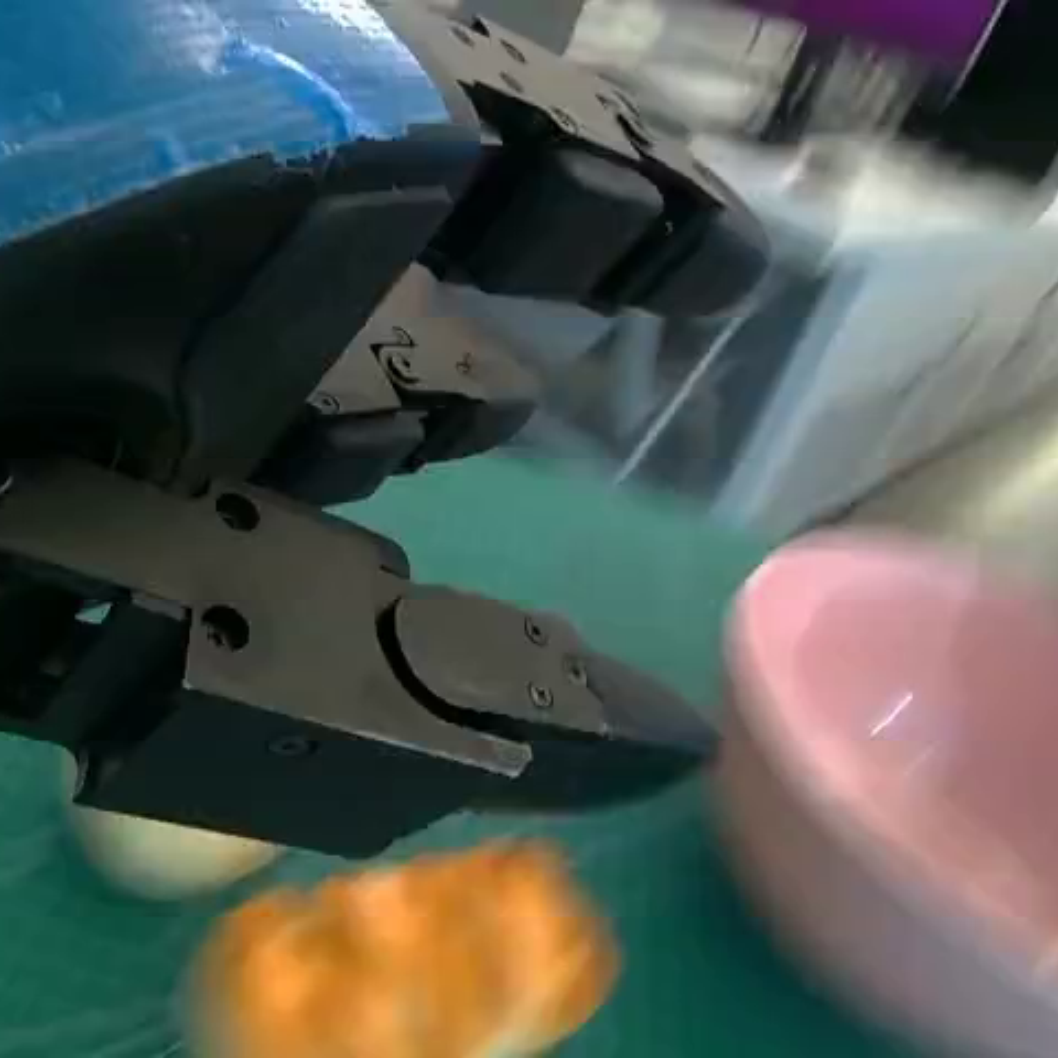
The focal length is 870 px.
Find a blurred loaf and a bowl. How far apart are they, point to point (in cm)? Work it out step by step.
Blurred loaf: pixel (408, 959), depth ≈ 22.5 cm
Bowl: pixel (935, 772), depth ≈ 34.5 cm
Gap in the image plane ≈ 21.0 cm
Depth gap = 34.5 − 22.5 = 12.0 cm
Straight-line distance = √(gap in the image plane² + depth gap²) = √(21.0² + 12.0²) = 24.2 cm
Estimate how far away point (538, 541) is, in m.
0.459
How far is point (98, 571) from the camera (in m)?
0.062
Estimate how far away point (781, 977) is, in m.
0.286
